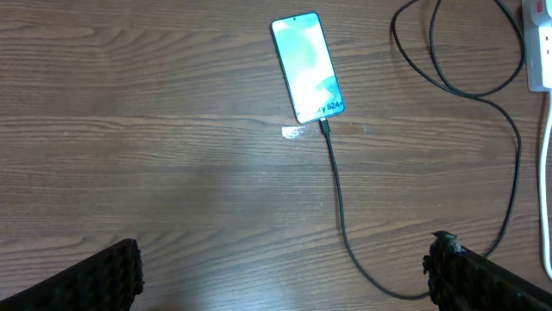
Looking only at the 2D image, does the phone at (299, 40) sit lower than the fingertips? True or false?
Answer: False
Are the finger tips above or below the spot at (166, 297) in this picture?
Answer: Above
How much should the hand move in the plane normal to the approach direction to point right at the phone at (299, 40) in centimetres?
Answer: right: 3.4 / up: 4.4
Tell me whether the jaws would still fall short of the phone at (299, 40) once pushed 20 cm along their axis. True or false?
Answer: True
